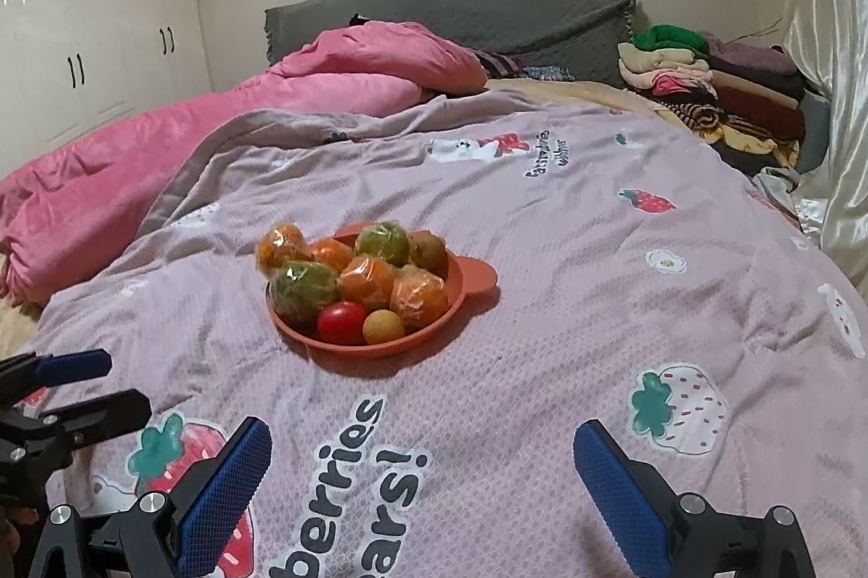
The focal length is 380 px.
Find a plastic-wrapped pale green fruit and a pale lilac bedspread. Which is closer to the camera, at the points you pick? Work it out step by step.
Plastic-wrapped pale green fruit: at (386, 241), depth ~ 26.9 cm
Pale lilac bedspread: at (424, 545), depth ~ 14.3 cm
Comparison: 14.3 < 26.9
Closer to the camera: pale lilac bedspread
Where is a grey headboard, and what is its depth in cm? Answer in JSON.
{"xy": [537, 19], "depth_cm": 143.1}
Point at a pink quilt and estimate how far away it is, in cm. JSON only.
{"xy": [393, 66], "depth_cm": 82.3}
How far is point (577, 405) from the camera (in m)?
0.178
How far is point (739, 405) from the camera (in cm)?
16.2
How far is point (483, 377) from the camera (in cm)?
20.2
